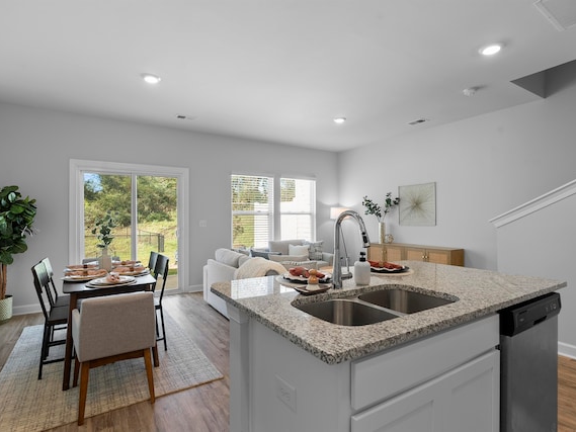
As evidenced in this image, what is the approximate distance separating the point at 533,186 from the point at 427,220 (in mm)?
1527

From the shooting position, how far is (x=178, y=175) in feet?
17.1

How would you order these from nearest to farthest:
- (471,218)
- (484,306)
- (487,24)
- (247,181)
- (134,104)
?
1. (484,306)
2. (487,24)
3. (134,104)
4. (471,218)
5. (247,181)

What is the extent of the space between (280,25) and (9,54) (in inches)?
97.8

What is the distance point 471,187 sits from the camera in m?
4.82

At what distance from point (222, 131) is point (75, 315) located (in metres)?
3.80

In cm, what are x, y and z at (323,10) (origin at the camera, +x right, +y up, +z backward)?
(25, 147, -226)

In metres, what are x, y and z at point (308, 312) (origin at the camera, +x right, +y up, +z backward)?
(0.09, -0.45, -1.47)

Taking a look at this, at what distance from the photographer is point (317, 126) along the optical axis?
16.9ft

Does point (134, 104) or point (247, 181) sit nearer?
point (134, 104)

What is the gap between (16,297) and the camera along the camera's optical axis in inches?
159

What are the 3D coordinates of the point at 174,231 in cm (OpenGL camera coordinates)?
(-189, -25, -520)

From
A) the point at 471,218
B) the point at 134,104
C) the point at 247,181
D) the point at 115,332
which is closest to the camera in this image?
the point at 115,332

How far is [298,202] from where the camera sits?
6705 millimetres

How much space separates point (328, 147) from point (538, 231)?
417 centimetres

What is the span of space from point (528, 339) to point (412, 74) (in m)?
2.74

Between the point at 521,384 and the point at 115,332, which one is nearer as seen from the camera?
the point at 521,384

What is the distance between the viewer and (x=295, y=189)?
21.8 feet

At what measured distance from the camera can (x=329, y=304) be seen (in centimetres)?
155

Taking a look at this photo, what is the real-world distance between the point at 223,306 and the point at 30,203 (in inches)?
106

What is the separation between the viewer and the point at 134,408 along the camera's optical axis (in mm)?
2128

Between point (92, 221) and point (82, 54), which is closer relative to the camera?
point (82, 54)

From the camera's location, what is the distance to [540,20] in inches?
95.2
